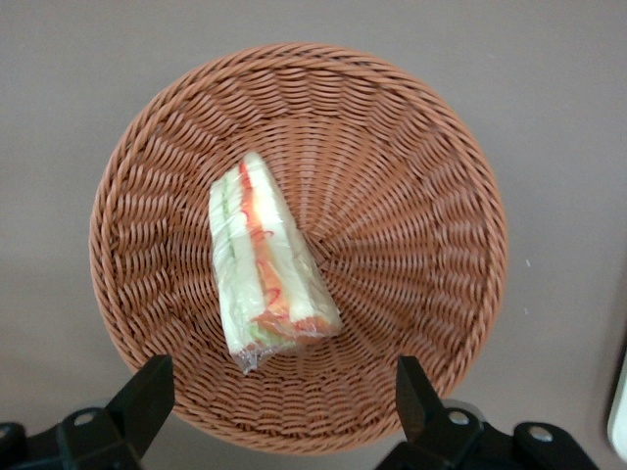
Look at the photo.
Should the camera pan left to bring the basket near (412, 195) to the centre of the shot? no
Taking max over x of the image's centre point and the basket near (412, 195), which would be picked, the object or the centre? the object
